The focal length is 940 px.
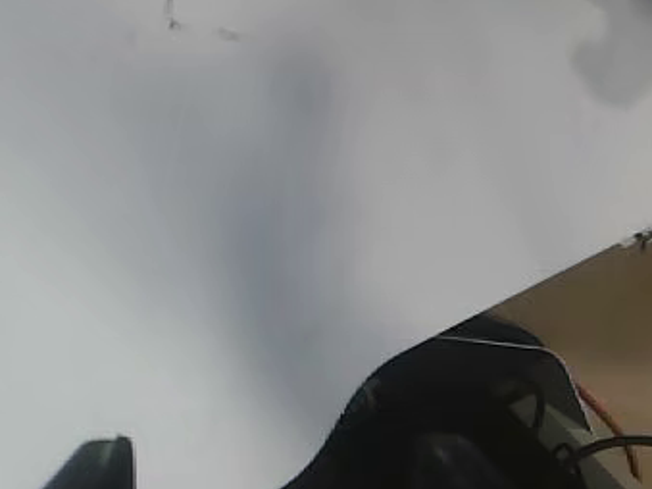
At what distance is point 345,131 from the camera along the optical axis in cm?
37.3

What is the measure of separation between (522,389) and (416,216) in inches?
31.31

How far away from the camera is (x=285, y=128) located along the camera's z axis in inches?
14.48

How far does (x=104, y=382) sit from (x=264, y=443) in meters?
0.068

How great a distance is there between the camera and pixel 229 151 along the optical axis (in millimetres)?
363

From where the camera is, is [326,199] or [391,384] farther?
[391,384]

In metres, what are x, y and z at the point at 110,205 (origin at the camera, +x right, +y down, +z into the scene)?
(-0.081, -0.015, 0.353)

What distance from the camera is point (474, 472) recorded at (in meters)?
0.106

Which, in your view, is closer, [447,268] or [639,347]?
[447,268]

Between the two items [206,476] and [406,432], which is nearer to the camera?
[206,476]

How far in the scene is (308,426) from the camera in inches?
14.83

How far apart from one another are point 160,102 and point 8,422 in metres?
0.133

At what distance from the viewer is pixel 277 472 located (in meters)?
0.375

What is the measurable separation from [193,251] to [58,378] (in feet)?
0.229

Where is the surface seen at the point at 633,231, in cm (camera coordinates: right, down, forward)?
(12.8, -0.5, 40.7)

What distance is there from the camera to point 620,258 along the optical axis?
4.440 ft

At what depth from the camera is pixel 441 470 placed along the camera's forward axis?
0.350 ft

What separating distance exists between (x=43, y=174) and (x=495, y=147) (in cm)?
17.9

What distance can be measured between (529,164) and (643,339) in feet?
3.472

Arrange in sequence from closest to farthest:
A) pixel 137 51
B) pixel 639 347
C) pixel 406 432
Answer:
pixel 137 51, pixel 406 432, pixel 639 347

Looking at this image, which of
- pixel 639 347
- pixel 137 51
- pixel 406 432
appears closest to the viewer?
pixel 137 51

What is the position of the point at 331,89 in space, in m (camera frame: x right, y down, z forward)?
(0.002, -0.060, 0.371)

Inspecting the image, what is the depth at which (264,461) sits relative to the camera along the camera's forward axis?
0.373m
